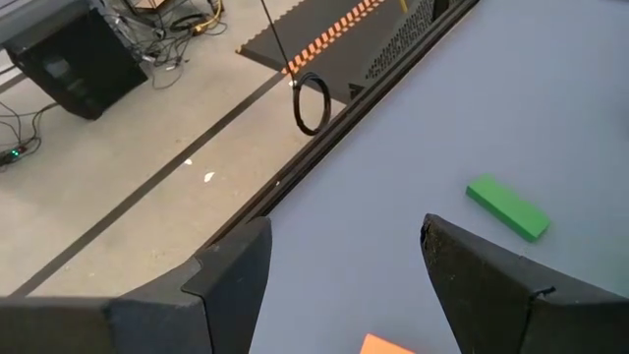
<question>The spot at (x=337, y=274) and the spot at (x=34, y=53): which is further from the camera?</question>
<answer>the spot at (x=34, y=53)</answer>
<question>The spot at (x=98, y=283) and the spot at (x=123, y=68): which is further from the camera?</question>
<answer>the spot at (x=123, y=68)</answer>
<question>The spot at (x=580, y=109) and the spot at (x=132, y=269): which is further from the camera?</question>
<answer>the spot at (x=132, y=269)</answer>
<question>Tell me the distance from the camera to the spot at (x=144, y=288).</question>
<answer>approximately 0.06 metres</answer>
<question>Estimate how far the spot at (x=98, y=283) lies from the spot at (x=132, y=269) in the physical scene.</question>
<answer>approximately 0.15 metres</answer>
